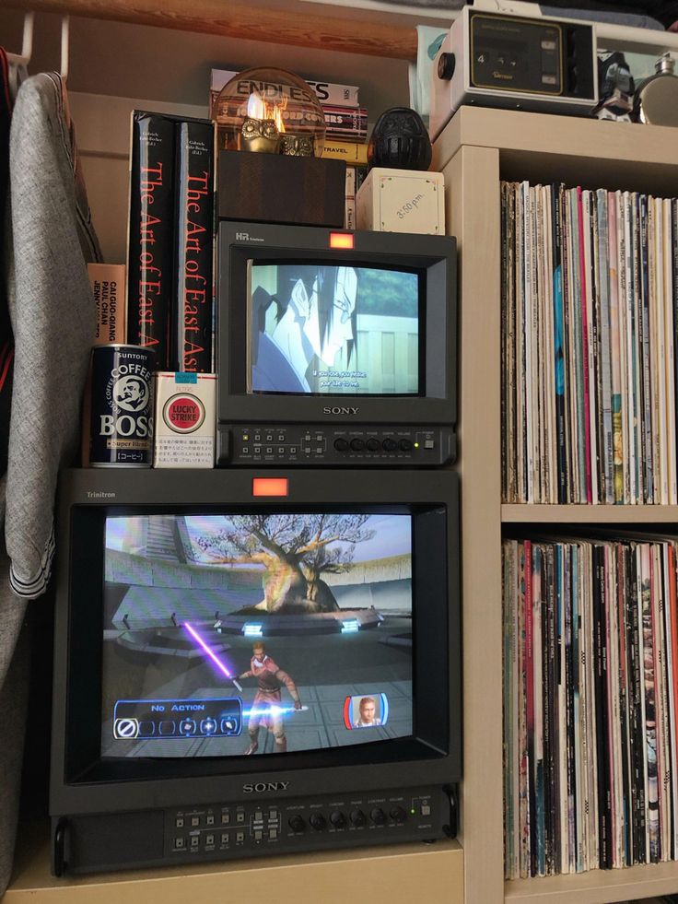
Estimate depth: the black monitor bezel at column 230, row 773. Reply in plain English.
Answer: Roughly 794 mm from the viewpoint.
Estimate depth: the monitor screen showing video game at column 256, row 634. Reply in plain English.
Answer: Roughly 824 mm from the viewpoint.
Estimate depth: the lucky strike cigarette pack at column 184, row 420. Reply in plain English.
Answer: Roughly 815 mm from the viewpoint.
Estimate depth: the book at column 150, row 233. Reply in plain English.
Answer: Roughly 858 mm from the viewpoint.
